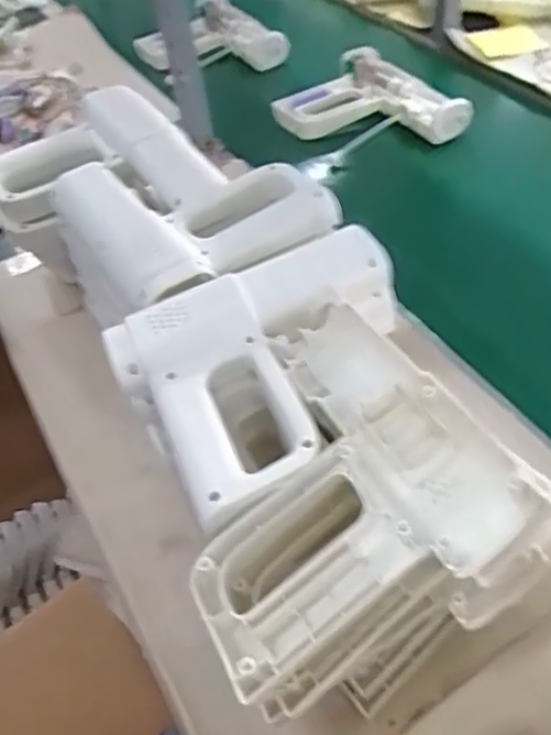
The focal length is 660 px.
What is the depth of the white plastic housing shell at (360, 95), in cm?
87.3
